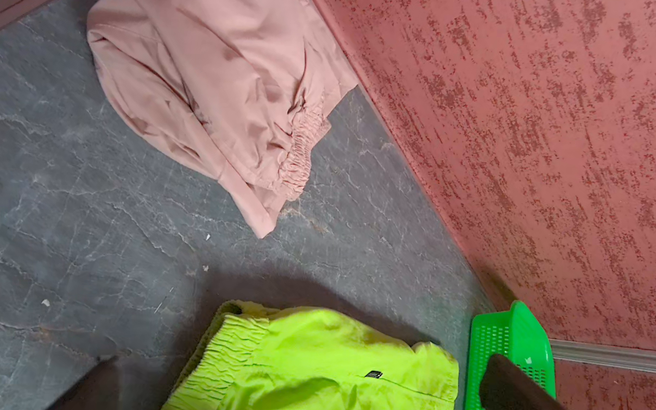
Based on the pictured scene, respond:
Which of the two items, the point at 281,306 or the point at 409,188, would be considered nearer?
the point at 281,306

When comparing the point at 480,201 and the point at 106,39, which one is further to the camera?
the point at 480,201

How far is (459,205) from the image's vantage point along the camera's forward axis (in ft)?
2.61

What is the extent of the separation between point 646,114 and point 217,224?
58.4cm

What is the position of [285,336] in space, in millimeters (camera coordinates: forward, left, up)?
(374, 43, -120)

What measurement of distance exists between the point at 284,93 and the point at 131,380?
0.965 feet

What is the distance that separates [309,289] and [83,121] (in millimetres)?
312

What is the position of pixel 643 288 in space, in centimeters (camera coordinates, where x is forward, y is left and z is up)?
(77.0, -60.4, -14.6)

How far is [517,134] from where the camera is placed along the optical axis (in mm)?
618

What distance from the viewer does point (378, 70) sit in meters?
0.63

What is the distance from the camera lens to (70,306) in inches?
11.01

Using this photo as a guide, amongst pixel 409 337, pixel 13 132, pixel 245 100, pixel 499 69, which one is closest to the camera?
pixel 13 132

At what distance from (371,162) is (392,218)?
100mm

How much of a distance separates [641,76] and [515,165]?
210 millimetres

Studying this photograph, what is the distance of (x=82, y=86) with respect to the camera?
0.29 m

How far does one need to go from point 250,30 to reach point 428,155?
0.45m

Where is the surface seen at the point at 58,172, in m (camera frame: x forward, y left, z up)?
(0.278, 0.216, 0.024)

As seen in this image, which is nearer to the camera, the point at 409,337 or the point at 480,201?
the point at 409,337

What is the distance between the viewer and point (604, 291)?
81.8cm

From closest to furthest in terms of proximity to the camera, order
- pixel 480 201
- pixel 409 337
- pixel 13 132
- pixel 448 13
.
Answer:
pixel 13 132 < pixel 448 13 < pixel 409 337 < pixel 480 201

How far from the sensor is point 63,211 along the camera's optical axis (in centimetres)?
27.9

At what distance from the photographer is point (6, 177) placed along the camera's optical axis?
25.2cm

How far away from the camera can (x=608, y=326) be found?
0.90 m
